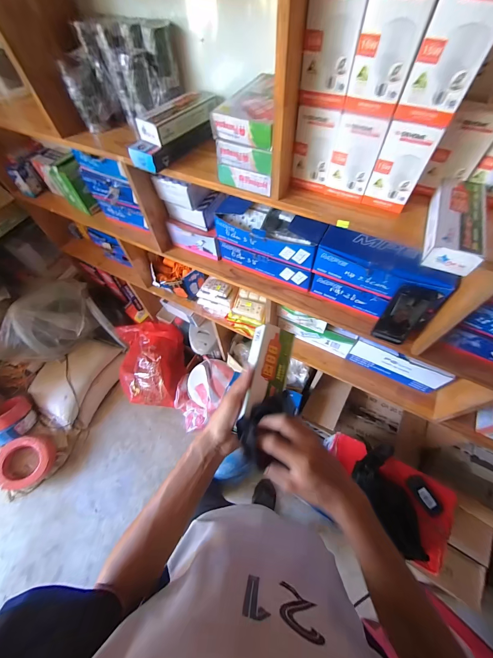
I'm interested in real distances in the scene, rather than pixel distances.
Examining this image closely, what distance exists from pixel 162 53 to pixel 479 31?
559mm

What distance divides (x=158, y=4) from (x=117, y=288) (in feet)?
3.768

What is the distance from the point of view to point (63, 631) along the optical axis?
268mm

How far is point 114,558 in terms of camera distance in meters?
0.344

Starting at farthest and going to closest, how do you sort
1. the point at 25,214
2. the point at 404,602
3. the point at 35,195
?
the point at 25,214, the point at 35,195, the point at 404,602

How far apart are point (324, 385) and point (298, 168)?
86.7cm

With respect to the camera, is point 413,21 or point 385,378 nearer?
point 413,21

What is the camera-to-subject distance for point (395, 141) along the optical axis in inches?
14.77

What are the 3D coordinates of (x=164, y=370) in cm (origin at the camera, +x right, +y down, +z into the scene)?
(-45.4, 22.7, 140.8)

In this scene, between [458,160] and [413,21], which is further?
[458,160]

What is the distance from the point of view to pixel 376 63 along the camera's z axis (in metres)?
0.327

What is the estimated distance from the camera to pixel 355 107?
36.9 centimetres

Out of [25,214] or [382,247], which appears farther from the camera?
[25,214]

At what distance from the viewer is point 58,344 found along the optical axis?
4.804 ft

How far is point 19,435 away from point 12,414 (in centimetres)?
12.4

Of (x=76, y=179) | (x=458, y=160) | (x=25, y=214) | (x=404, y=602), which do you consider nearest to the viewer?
(x=404, y=602)

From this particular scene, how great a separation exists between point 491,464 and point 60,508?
6.646ft

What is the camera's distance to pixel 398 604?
31.6 cm

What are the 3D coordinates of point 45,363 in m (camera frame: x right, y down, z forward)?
(-1.196, 0.202, 1.517)

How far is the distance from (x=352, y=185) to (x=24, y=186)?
1.234m

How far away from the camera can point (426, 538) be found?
0.738 metres

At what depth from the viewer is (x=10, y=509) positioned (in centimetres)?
137.5

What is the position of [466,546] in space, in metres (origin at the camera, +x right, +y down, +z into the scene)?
(0.846, 0.840, 0.985)
